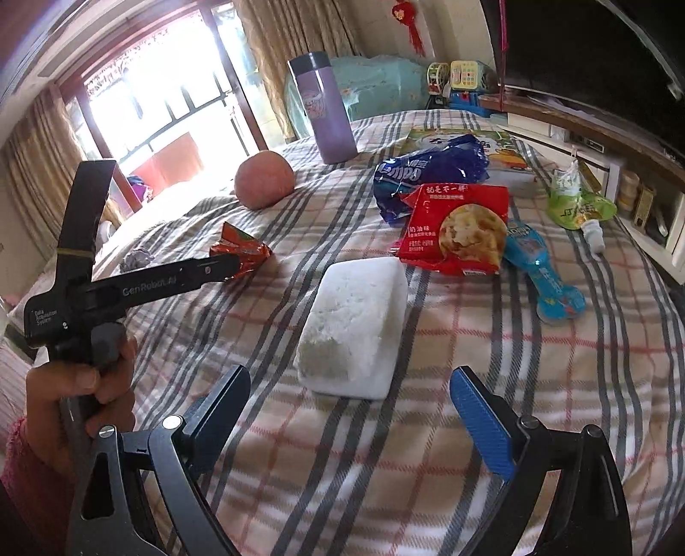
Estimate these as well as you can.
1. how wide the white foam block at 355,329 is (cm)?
5.3 centimeters
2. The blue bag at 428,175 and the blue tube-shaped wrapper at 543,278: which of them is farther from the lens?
the blue bag
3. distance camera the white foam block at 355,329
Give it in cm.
13.2 centimeters
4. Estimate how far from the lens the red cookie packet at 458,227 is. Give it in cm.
15.6 centimeters
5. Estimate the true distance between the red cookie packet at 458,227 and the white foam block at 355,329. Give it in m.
0.095 meters
